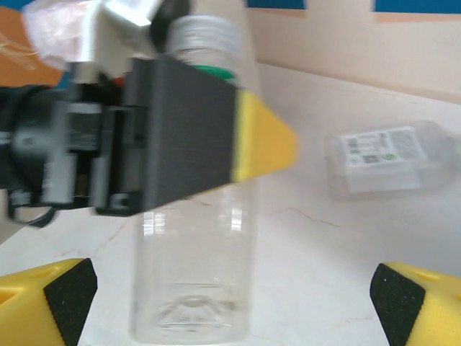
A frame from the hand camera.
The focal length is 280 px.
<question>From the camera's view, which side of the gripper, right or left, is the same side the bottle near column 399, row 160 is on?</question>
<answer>Right.</answer>
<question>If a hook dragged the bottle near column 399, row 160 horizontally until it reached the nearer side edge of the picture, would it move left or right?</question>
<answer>Right.</answer>
